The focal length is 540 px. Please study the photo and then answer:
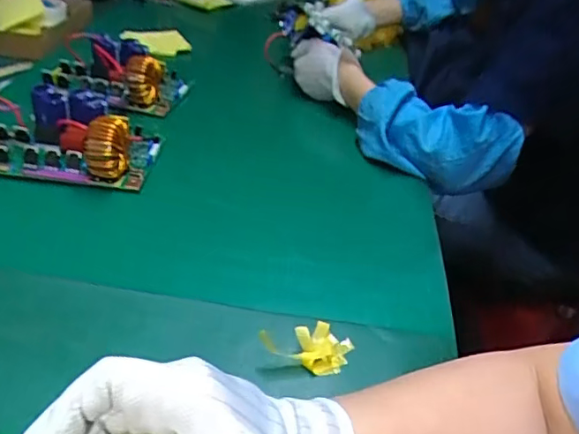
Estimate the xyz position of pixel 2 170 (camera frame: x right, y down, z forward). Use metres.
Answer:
(-0.314, -0.051, 0.580)

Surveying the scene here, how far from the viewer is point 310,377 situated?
415 millimetres

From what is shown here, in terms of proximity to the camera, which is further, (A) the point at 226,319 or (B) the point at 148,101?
(B) the point at 148,101

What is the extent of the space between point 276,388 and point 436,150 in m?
0.360

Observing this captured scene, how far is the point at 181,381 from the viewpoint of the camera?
0.228m

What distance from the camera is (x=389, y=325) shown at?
0.468 metres

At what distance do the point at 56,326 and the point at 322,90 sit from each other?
0.521m

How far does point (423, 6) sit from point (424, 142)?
0.494 m

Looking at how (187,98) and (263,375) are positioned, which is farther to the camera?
(187,98)

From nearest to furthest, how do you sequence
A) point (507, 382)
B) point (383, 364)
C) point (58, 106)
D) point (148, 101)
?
1. point (507, 382)
2. point (383, 364)
3. point (58, 106)
4. point (148, 101)

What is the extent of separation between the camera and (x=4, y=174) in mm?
581

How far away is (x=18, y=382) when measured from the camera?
384 mm

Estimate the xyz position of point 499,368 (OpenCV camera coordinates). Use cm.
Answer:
(13.7, 9.9, 36.3)

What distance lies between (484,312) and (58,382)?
722mm

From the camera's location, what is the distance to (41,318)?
1.372 feet

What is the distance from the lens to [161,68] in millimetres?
752

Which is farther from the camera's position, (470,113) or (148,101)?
(148,101)

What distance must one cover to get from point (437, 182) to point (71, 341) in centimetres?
44.5

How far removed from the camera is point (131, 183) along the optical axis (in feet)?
1.920

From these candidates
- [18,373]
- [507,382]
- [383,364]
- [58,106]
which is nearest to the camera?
[507,382]

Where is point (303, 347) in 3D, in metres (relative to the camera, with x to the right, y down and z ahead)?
(0.011, 0.103, 0.428)

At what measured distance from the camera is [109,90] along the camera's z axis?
0.739m

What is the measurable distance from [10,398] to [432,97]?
965 millimetres
